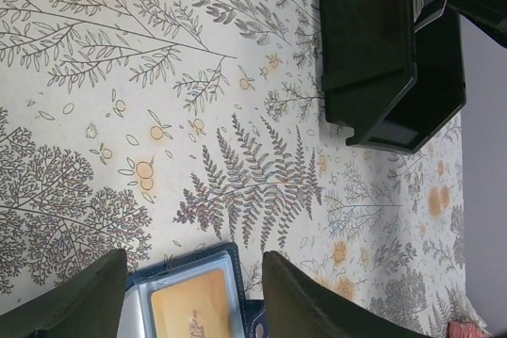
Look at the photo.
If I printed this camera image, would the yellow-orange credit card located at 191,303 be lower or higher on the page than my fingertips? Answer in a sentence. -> In the camera image, the yellow-orange credit card located at 191,303 appears lower than the fingertips.
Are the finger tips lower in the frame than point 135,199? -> Yes.
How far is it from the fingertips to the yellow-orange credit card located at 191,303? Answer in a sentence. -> The Euclidean distance from the gripper fingertips to the yellow-orange credit card located at 191,303 is 89 millimetres.
